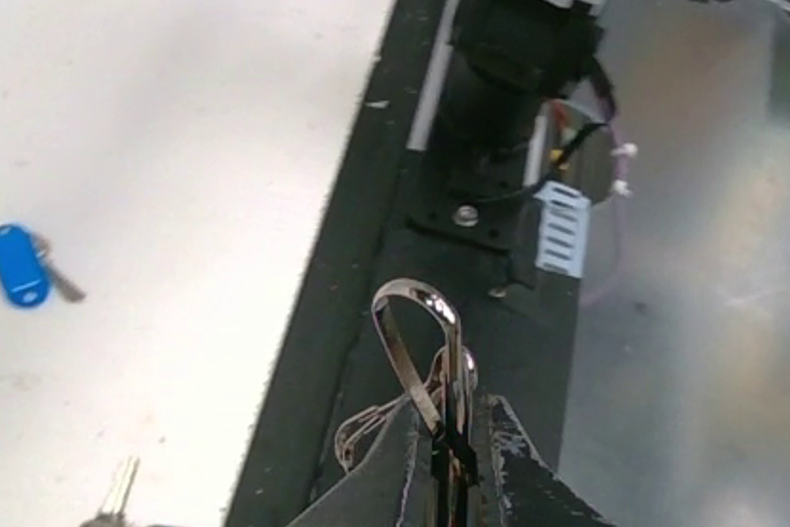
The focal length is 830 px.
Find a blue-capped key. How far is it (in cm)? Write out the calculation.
Location: (10, 246)
Endpoints: (1, 225), (36, 305)
Size in the image = √((36 - 1)² + (305 - 225)²) = 87 px
Actual size ≈ 4.7 cm
Distance from the camera = focal length · actual size / size in the image = 830 · 4.7 / 87 = 44.8 cm
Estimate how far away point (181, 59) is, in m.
0.520
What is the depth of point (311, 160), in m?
0.513
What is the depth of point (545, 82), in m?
0.480
